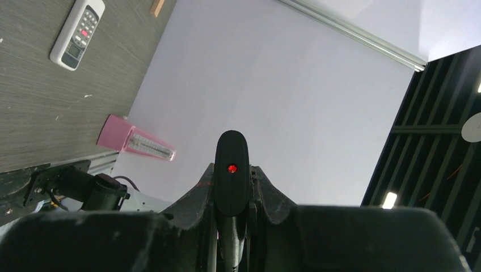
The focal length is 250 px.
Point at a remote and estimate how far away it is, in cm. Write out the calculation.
Pixel: (80, 24)
Edges: (64, 25), (90, 37)
Size in the image = sqrt((90 - 64)^2 + (37 - 25)^2) = 29 px
Real size: about 4.5 cm
Distance from the camera = focal length * real size / size in the image = 250 * 4.5 / 29 = 38.8 cm
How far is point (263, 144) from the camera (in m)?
0.90
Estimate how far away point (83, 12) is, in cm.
38.6
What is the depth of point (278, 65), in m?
0.89
